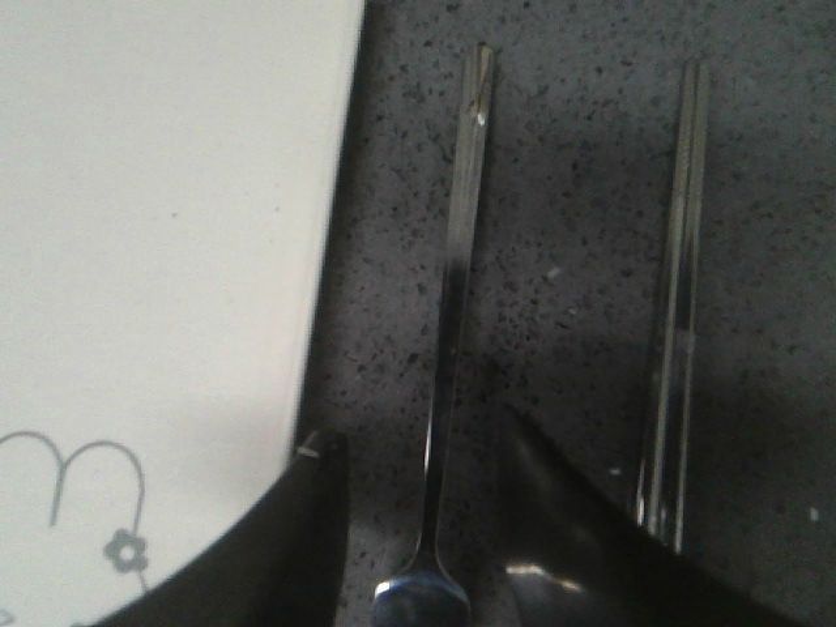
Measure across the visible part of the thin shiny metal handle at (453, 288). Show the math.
True span ≈ 14.0 cm
Endpoints: (423, 552), (481, 44)
Apparent span = sqrt((481 - 423)^2 + (552 - 44)^2) = 511 px
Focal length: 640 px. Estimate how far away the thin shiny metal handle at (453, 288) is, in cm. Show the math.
Distance from the camera = focal length * true span / apparent span = 640 * 14.0 / 511 = 17.5 cm
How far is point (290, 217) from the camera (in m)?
0.179
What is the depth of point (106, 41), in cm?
18.6
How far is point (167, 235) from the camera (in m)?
0.180
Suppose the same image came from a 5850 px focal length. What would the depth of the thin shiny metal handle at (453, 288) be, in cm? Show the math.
Distance from the camera = focal length * true span / apparent span = 5850 * 14.0 / 511 = 160.3 cm
